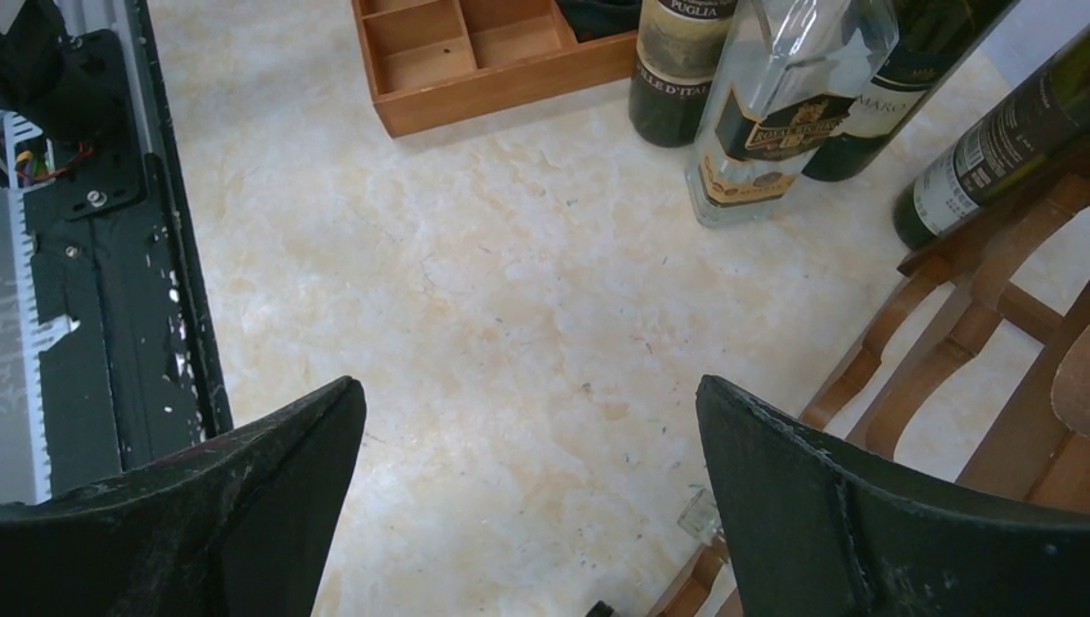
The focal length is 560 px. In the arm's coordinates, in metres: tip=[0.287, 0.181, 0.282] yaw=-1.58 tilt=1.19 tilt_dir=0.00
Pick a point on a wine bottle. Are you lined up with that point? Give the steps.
Wine bottle: at (1039, 118)
Going straight down, the gripper lands at: (545, 456)
Error right in the picture ≈ 0.272 m
Error up in the picture ≈ 0.168 m
Picture right, in the arm's axes = (cos(yaw), sin(yaw)) = (cos(-1.58), sin(-1.58)) = (-0.009, -1.000)
Picture up, in the arm's axes = (-sin(yaw), cos(yaw)) = (1.000, -0.009)
Move = error right × picture right + error up × picture up = 0.272 × (-0.009, -1.000) + 0.168 × (1.000, -0.009) = (0.166, -0.274) m
Target = tip + move = (0.287, 0.181) + (0.166, -0.274) = (0.453, -0.093) m
Distance to move = √(0.166² + (-0.274)²) = 0.320 m
Lined up (within 0.02 m)? 0.320 ≥ 0.02, so no
